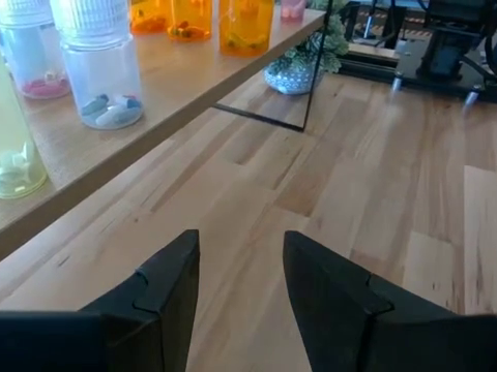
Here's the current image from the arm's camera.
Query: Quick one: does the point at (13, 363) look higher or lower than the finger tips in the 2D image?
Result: lower
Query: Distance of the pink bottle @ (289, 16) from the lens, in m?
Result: 0.335
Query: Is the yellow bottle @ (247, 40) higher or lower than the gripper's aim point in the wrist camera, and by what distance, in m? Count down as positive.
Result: -0.075
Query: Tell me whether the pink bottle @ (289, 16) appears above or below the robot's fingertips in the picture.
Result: above
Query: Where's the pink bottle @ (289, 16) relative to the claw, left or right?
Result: right
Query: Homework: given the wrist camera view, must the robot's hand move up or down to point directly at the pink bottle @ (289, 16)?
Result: up
